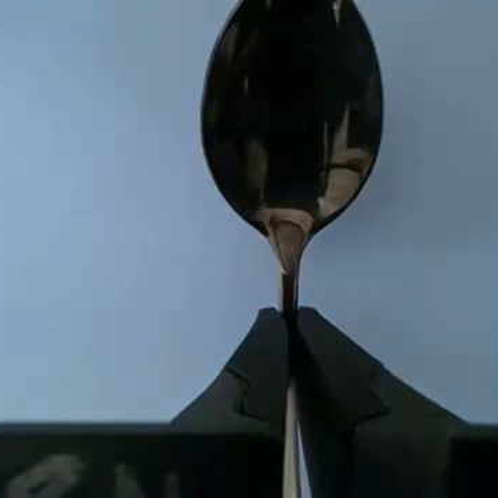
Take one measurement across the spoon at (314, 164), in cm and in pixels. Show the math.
Real size ≈ 3.6 cm
Endpoints: (208, 164), (372, 164)
Apparent size = 372 − 208 = 164 px
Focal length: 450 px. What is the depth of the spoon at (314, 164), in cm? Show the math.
Distance = focal length × real size ÷ apparent size = 450 × 3.6 ÷ 164 = 9.9 cm
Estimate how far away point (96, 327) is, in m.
0.159
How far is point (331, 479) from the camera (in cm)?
6.9
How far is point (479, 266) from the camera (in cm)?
11.2
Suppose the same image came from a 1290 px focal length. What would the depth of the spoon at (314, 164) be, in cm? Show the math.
Distance = focal length × real size ÷ apparent size = 1290 × 3.6 ÷ 164 = 28.3 cm
